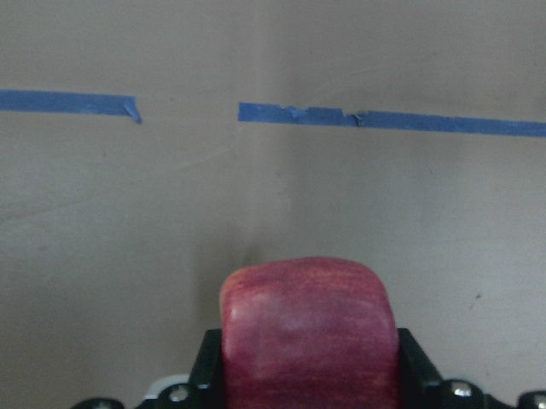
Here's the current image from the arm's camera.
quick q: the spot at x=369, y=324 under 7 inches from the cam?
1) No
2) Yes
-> 2) Yes
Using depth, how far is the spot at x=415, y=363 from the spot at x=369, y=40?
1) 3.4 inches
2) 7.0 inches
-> 2) 7.0 inches
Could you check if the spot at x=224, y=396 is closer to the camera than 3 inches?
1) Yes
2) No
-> 2) No
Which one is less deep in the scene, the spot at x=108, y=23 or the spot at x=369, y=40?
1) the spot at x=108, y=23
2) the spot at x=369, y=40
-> 1) the spot at x=108, y=23
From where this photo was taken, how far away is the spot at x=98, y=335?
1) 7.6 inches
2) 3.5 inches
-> 1) 7.6 inches
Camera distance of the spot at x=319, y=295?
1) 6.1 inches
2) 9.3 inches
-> 1) 6.1 inches
